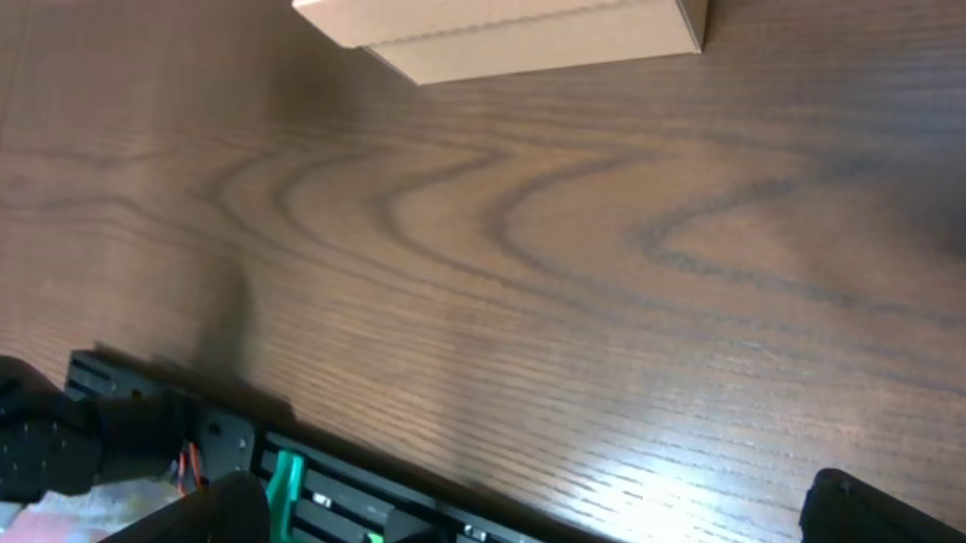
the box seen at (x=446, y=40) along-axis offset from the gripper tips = 27 centimetres
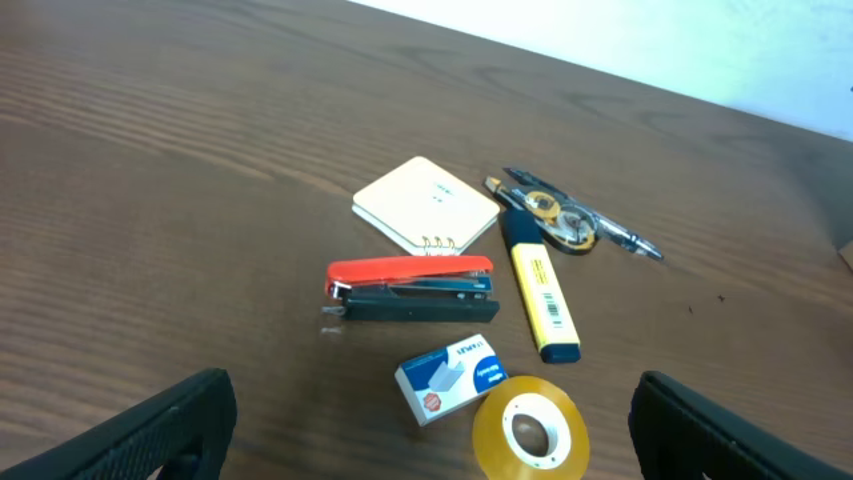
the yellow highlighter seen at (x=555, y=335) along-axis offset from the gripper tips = 13 centimetres
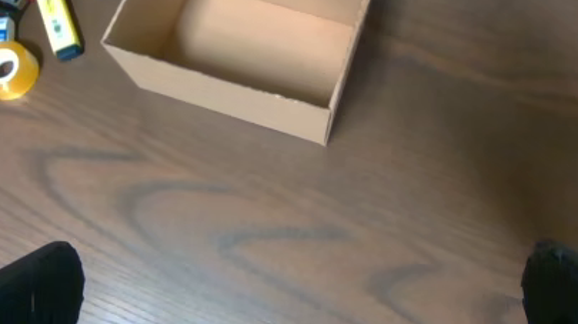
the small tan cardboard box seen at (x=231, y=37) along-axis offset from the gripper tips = 39 centimetres
